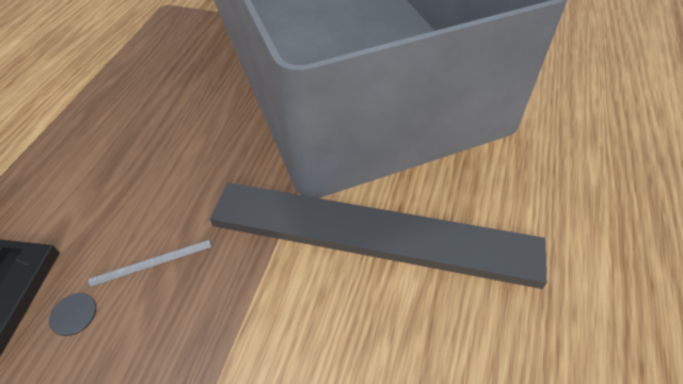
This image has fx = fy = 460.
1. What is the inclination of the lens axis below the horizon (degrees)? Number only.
52
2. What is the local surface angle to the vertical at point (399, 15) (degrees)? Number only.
90
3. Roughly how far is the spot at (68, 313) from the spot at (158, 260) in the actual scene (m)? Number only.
0.05
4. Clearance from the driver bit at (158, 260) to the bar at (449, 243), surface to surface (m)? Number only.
0.01
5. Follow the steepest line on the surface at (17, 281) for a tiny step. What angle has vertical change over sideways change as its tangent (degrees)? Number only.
0
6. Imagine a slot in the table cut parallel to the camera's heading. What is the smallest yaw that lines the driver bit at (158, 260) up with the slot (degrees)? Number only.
70
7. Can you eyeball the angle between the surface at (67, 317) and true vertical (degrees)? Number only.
90
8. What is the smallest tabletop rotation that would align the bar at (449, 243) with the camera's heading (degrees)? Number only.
75
